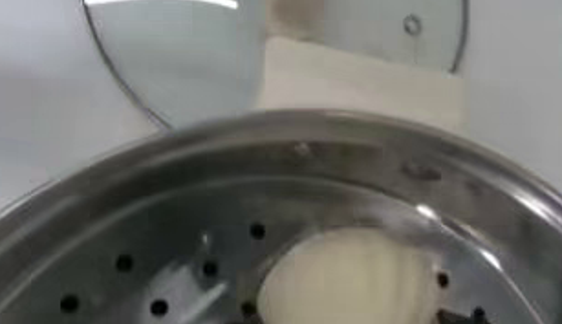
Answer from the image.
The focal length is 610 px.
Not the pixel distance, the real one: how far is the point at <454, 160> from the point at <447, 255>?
0.045 m
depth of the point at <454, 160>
0.235 m
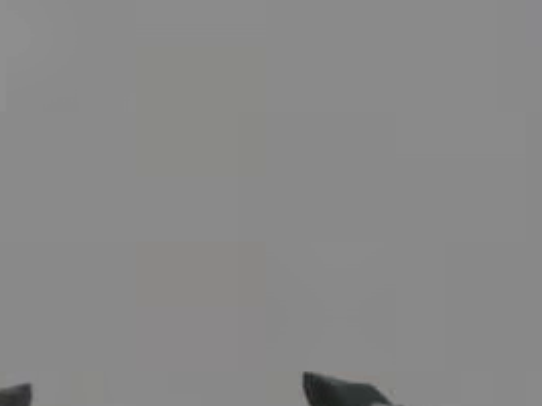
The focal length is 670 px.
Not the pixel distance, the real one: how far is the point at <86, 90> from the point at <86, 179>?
0.089 m
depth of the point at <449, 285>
0.531 m
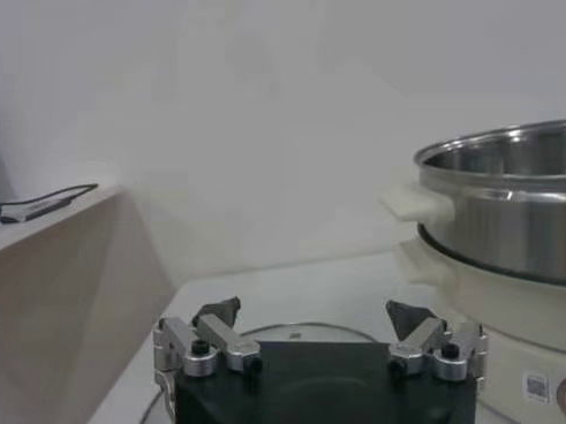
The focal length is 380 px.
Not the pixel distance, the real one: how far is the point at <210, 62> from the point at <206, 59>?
0.008 m
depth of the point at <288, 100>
0.646 m
